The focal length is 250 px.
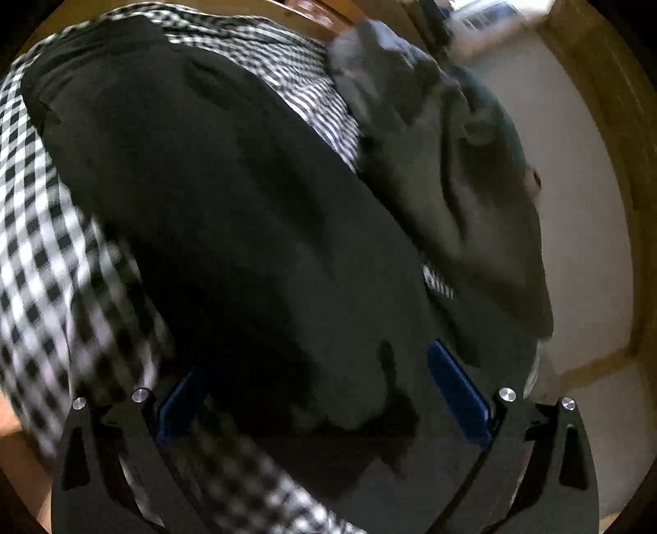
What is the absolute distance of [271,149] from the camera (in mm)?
112

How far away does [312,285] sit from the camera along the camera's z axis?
110 millimetres

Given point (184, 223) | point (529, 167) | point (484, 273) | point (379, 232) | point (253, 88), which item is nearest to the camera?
point (184, 223)

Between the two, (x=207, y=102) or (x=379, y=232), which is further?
(x=379, y=232)

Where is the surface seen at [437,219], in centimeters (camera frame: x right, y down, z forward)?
(11.6, -5.5, 24.4)

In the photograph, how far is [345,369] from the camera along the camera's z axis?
0.376 feet

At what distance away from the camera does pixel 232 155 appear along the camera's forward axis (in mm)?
97

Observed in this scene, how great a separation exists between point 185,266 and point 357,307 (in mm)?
84

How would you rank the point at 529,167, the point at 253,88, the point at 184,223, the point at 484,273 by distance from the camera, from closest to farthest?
the point at 184,223 < the point at 253,88 < the point at 484,273 < the point at 529,167

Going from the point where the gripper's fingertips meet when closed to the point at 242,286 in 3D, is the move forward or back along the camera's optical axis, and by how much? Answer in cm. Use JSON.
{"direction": "back", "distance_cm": 3.9}

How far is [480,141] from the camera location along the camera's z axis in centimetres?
27.9

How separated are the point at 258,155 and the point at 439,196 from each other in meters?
0.213

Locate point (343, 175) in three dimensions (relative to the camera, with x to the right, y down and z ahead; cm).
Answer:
(1.0, -6.2, 15.2)

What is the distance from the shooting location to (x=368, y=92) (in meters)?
0.299

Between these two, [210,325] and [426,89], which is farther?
[426,89]

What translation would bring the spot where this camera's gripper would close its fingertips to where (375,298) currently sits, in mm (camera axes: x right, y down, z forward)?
(28, -20, 11)

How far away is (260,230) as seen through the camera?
99mm

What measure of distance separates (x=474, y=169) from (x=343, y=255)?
278mm

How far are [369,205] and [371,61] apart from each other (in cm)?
31.5

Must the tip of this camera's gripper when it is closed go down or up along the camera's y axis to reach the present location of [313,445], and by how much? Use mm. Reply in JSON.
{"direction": "down", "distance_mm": 46}

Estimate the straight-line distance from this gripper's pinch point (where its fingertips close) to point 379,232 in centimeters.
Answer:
7.8

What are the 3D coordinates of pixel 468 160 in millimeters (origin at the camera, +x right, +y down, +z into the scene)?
(189, -149, 275)

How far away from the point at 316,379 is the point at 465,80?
2.517 feet

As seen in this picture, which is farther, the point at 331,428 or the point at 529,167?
the point at 529,167

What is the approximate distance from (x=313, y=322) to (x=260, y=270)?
0.106 feet

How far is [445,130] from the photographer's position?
25.5 cm

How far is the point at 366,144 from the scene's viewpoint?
0.250m
